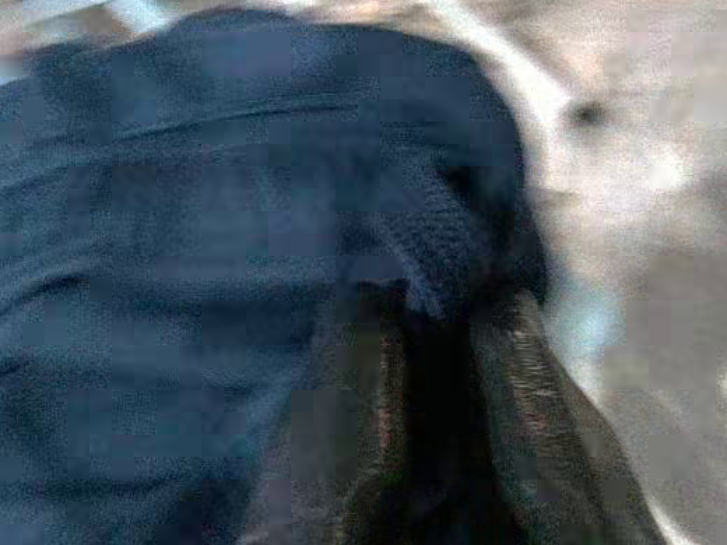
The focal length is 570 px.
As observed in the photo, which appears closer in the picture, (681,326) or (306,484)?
(306,484)

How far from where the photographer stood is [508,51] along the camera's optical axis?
78.9cm

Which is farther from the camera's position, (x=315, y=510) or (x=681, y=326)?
(x=681, y=326)

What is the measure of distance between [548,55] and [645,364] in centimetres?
46.2

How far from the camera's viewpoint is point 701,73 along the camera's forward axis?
2.404 feet

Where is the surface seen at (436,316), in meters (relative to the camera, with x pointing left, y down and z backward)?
(-0.010, 0.006, -0.075)

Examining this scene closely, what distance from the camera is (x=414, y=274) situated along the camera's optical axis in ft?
0.26

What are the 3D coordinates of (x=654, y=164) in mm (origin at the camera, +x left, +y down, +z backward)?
(-378, -140, -715)

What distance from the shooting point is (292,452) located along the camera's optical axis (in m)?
0.06

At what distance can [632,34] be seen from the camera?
2.565ft

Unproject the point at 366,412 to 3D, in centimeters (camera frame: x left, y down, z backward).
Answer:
(0.0, 1.6, -6.2)

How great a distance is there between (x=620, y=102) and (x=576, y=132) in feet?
0.23

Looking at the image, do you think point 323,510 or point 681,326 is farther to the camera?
point 681,326

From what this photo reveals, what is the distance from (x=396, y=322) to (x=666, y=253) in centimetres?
70.5

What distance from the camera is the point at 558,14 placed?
0.83 metres

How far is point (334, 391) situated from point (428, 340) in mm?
16

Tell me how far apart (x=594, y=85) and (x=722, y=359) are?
40.3cm

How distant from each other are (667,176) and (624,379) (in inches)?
10.48

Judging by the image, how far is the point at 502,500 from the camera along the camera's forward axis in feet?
0.19

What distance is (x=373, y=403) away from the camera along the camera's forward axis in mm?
63

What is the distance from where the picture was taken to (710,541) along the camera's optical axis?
0.58m
